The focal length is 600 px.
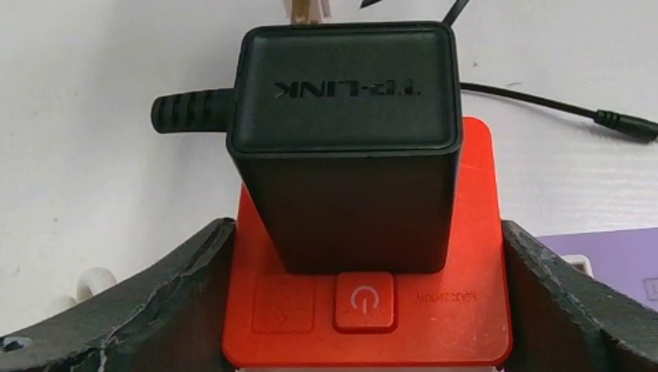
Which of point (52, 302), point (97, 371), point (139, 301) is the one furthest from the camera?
point (52, 302)

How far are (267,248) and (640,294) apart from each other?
0.411 ft

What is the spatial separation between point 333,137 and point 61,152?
0.23 meters

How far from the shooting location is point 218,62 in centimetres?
30.7

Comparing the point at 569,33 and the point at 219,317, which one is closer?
the point at 219,317

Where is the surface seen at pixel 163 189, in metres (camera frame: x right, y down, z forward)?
(-0.075, 0.001, 0.276)

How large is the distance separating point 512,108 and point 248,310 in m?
0.20

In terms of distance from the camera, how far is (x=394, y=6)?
1.066 ft

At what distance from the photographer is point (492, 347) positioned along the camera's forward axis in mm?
117

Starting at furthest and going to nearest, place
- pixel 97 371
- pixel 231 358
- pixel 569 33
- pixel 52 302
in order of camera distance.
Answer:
pixel 569 33 → pixel 52 302 → pixel 231 358 → pixel 97 371

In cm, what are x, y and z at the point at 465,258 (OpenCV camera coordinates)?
(2.9, 1.5, 12.9)

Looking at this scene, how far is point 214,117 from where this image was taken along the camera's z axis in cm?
11.5

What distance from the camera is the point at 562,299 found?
92 millimetres

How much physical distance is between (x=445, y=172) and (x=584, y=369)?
0.121 ft

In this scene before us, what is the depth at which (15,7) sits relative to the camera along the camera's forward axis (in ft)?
1.14

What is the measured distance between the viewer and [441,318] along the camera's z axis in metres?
0.12

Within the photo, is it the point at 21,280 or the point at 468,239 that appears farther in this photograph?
the point at 21,280

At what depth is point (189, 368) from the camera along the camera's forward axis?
103 millimetres

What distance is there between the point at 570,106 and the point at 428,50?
0.19 metres

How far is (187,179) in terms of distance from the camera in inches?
10.93

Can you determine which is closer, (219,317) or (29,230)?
(219,317)

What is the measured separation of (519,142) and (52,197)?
0.21 m

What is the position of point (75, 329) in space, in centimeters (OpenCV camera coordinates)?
(-3.5, 1.9, 8.5)
